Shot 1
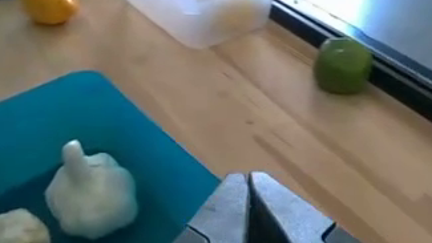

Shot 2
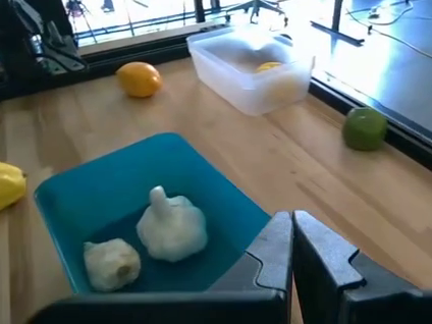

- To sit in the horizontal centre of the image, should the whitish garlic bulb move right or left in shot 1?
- Right
